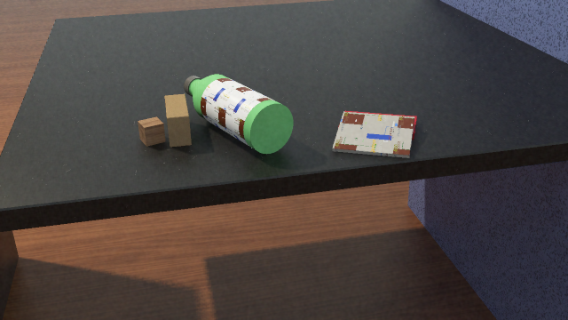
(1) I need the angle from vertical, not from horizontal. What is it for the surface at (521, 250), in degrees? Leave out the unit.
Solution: 0
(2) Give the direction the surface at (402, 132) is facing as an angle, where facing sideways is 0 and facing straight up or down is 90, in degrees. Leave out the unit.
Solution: 81
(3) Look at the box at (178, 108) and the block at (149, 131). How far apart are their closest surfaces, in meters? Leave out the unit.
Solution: 0.005
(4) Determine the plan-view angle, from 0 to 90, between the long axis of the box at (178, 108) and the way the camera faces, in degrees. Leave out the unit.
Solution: 11
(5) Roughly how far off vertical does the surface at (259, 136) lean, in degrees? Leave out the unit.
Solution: 0
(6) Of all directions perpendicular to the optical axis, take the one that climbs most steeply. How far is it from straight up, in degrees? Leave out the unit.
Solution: 27
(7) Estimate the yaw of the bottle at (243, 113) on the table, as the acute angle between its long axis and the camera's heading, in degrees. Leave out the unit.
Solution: 36
